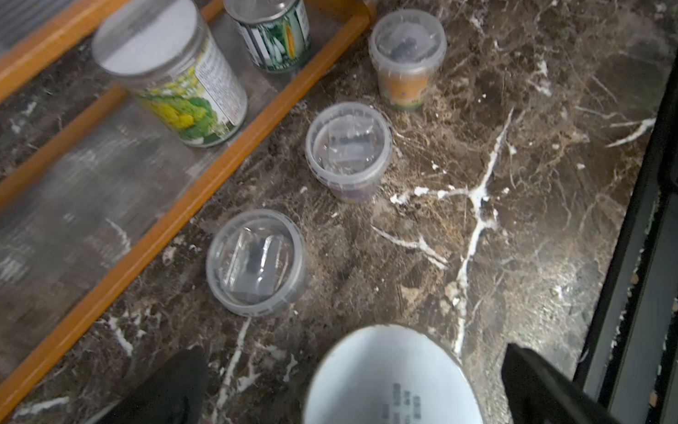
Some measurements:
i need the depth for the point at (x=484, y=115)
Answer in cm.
29.9
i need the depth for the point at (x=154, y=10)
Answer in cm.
23.9
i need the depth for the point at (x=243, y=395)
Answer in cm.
25.4
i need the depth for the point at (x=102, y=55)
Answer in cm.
22.9
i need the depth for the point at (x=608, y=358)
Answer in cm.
22.4
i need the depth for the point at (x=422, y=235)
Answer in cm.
27.2
